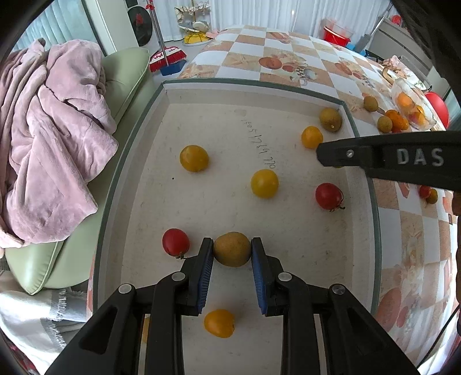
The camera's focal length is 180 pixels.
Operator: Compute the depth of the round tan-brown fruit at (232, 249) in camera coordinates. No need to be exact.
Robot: 4 in
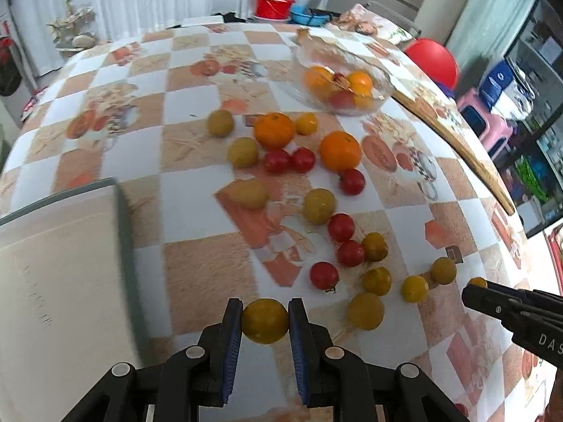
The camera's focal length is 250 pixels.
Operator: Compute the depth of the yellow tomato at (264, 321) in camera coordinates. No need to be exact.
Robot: 4 in
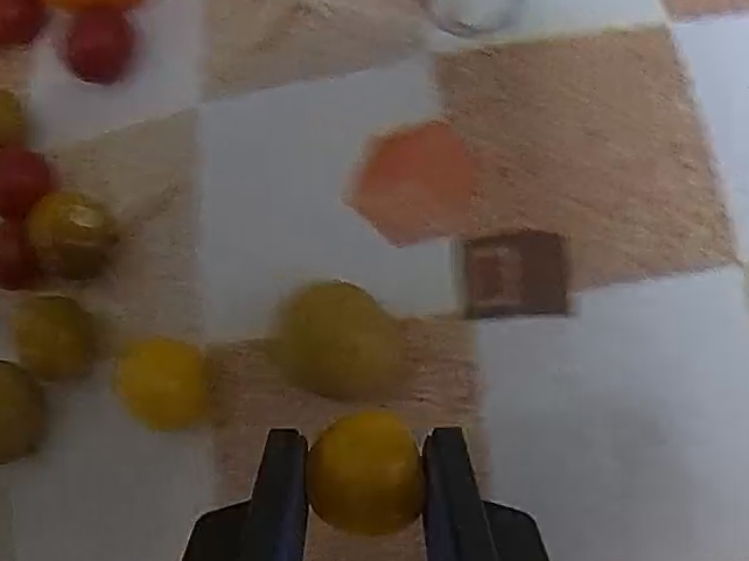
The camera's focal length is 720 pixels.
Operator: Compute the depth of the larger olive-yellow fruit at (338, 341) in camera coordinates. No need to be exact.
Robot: 6 in
